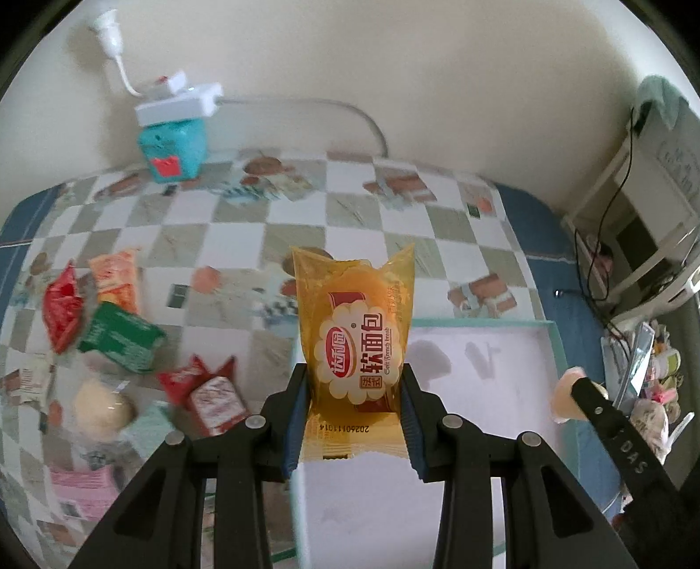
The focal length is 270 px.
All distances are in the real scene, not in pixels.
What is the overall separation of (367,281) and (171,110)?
31.6cm

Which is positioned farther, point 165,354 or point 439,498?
point 165,354

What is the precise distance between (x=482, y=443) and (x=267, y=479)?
0.062 metres

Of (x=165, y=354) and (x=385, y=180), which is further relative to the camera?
(x=385, y=180)

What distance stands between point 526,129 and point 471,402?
0.436 metres

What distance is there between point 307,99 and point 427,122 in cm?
17.7

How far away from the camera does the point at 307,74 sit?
26.8 cm

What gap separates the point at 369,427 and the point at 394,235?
0.244 metres

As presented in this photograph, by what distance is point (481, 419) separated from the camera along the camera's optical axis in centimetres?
21.4

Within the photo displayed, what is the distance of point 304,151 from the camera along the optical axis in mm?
364

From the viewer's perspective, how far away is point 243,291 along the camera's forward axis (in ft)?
0.793

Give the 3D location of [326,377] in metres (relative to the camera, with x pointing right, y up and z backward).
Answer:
(-0.009, -0.036, -0.102)

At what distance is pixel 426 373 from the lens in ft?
0.755

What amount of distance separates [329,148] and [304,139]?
0.040 meters

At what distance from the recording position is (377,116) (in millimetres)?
334

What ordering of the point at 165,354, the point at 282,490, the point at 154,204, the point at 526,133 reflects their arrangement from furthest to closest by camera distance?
the point at 526,133 > the point at 154,204 > the point at 165,354 > the point at 282,490

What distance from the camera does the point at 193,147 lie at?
0.275 m

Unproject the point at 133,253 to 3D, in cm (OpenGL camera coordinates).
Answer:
(-22.2, 3.6, -21.2)

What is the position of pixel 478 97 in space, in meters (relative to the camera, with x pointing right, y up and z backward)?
(0.189, 0.281, -0.299)

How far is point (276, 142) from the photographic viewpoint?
353 mm

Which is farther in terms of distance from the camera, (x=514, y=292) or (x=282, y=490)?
(x=514, y=292)

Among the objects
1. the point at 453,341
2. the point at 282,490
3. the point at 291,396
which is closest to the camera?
the point at 291,396

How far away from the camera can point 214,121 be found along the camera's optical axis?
0.302 m
